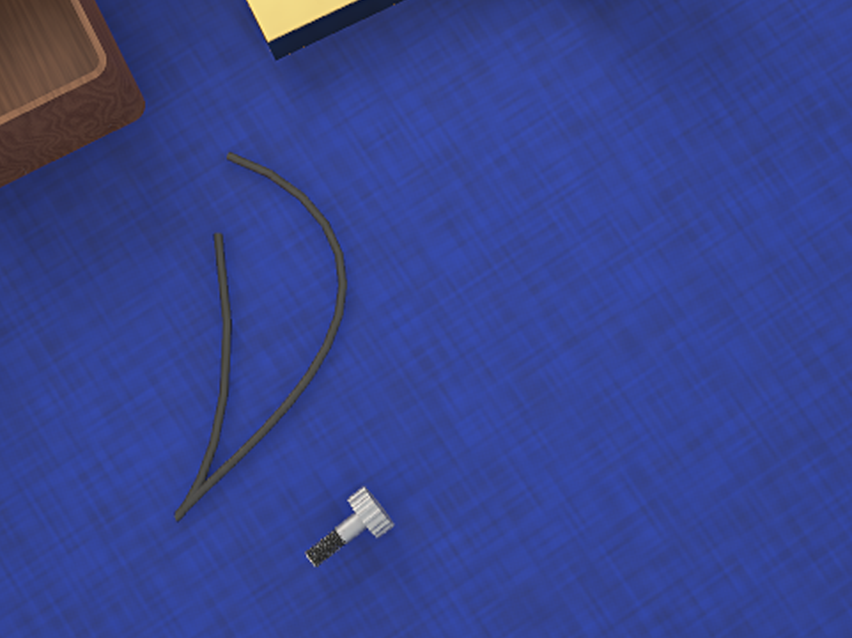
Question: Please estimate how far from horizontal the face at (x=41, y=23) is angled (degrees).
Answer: 0°.

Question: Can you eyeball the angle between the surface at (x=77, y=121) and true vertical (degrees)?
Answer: 0°.

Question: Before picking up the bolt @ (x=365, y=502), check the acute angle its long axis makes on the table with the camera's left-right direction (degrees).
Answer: 38°.

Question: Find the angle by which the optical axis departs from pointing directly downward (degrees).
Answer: 9°.

